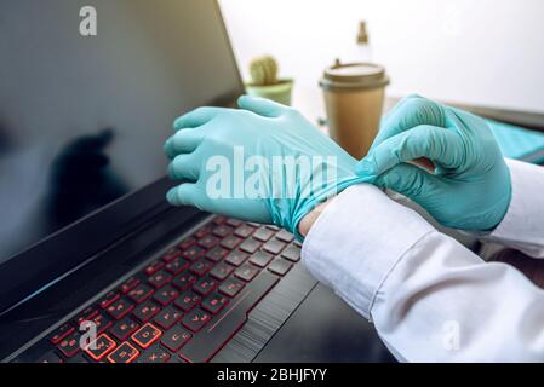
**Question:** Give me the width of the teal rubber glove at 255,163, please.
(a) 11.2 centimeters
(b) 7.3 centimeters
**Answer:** (a) 11.2 centimeters

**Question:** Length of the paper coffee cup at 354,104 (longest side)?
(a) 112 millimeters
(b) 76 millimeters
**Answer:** (a) 112 millimeters

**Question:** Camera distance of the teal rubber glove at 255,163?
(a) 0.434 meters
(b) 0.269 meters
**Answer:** (a) 0.434 meters

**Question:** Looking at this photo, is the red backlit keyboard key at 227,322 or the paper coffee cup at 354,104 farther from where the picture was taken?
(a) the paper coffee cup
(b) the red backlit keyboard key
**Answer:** (a) the paper coffee cup

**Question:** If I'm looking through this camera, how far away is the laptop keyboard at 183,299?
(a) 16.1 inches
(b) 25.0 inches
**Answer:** (a) 16.1 inches

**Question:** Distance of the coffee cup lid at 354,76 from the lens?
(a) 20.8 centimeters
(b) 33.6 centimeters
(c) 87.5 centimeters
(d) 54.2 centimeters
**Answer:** (d) 54.2 centimeters

